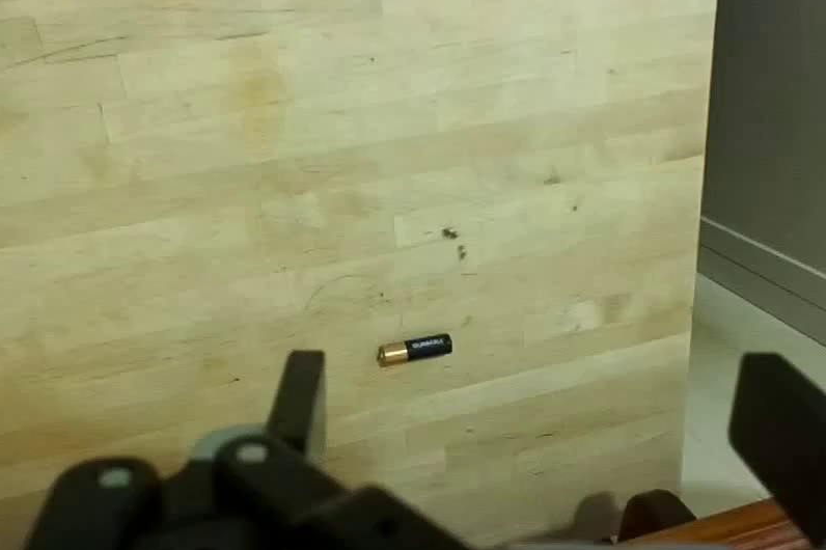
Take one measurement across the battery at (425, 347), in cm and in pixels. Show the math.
Physical span ≈ 5.3 cm
Endpoints: (377, 356), (452, 343)
Apparent span = sqrt((452 - 377)^2 + (356 - 343)^2) = 76 px
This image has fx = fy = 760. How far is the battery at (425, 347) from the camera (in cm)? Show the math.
Distance = focal length * physical span / apparent span = 760 * 5.3 / 76 = 53.0 cm
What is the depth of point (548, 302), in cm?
54.6
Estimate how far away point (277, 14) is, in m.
0.420
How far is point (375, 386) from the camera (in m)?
0.534
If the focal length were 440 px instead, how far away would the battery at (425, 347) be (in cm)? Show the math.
Distance = focal length * physical span / apparent span = 440 * 5.3 / 76 = 30.7 cm
